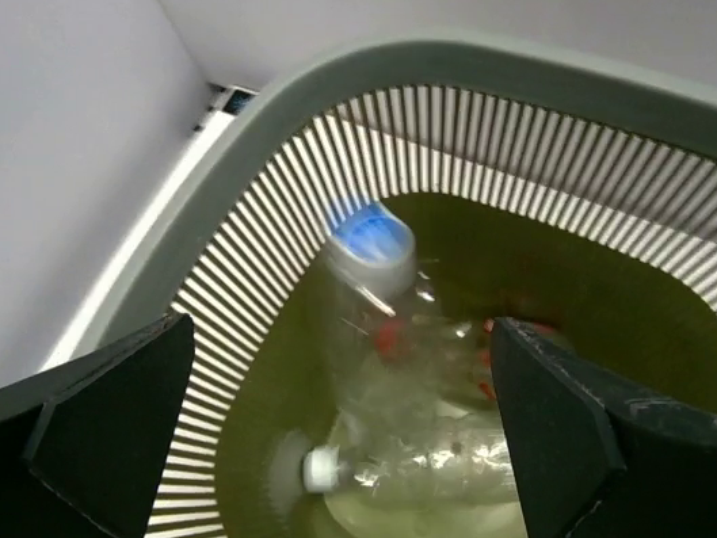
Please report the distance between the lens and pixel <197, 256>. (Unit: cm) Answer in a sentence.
I'd estimate 21.2 centimeters.
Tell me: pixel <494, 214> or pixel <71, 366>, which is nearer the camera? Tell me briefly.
Pixel <71, 366>, by the look of it.
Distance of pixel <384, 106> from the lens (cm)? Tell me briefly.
Maybe 23.9 centimeters.
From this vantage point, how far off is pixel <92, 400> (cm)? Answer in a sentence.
Pixel <92, 400> sits about 9.6 centimeters away.
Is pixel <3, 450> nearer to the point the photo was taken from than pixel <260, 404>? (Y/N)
Y
